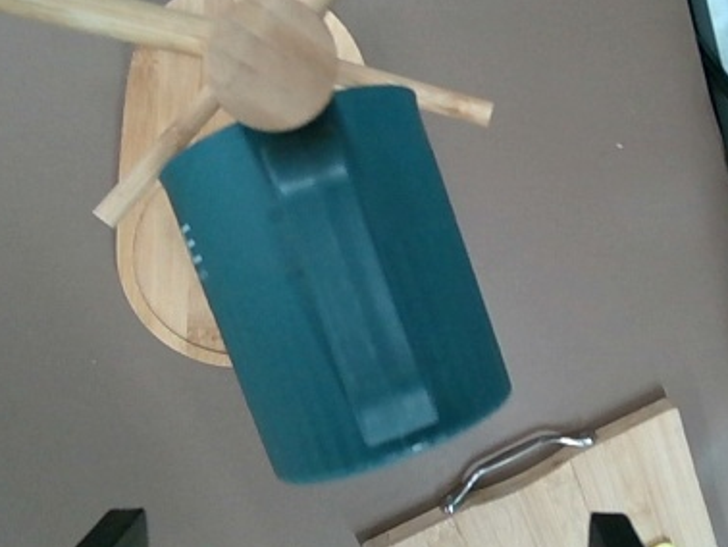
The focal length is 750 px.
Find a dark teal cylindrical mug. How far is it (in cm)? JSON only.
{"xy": [320, 232], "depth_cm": 17.6}
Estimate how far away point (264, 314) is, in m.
0.187
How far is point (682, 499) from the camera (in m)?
0.546
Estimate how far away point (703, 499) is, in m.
0.551
